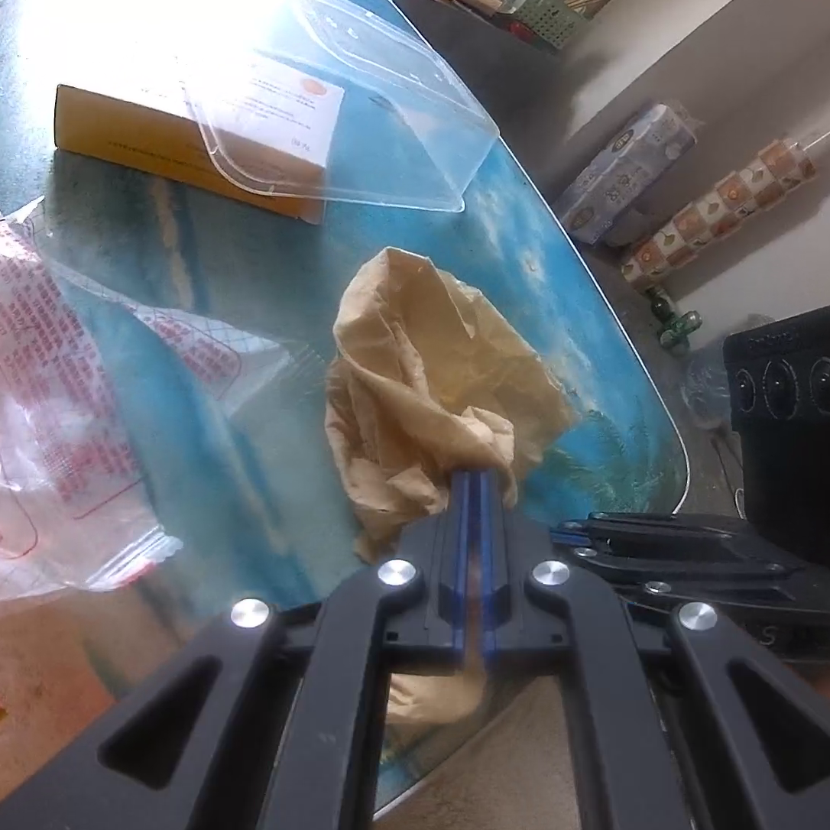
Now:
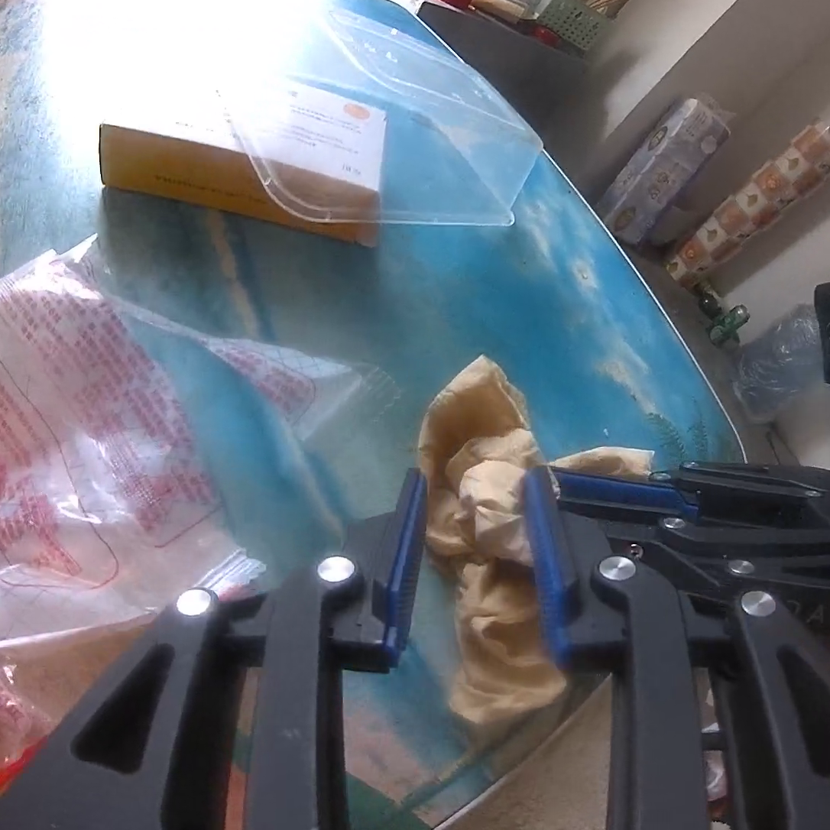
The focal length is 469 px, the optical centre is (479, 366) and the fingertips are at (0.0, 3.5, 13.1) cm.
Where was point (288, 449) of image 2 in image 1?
[214, 424]
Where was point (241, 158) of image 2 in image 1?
[191, 126]
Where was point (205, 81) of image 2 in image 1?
[167, 47]
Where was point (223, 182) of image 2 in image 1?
[172, 149]
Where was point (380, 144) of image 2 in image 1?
[333, 120]
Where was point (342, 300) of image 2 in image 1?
[277, 275]
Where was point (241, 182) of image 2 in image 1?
[189, 150]
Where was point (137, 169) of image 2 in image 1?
[89, 132]
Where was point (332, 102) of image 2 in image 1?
[289, 76]
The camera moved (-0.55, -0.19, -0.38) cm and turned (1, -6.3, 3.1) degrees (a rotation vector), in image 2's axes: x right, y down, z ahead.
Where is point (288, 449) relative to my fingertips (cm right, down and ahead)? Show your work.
In image 1: (214, 424)
Lens distortion: too large to triangulate
Depth by eye: about 13.7 cm
Right of the camera: about -6.0 cm
Down from the camera: about 2.6 cm
Offset = (right, down, depth) - fingertips = (-6.0, 2.6, 13.7) - (0.0, 3.5, 13.1) = (-6.0, -0.9, 0.6) cm
Between the fingers? no
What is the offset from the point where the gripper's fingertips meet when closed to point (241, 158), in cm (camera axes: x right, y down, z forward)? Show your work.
In image 1: (191, 126)
Lens distortion: too large to triangulate
Depth by eye: about 14.3 cm
Right of the camera: about -8.7 cm
Down from the camera: about -7.6 cm
Offset = (right, down, depth) - fingertips = (-8.7, -7.6, 14.3) - (0.0, 3.5, 13.1) = (-8.7, -11.1, 1.2) cm
Between the fingers? no
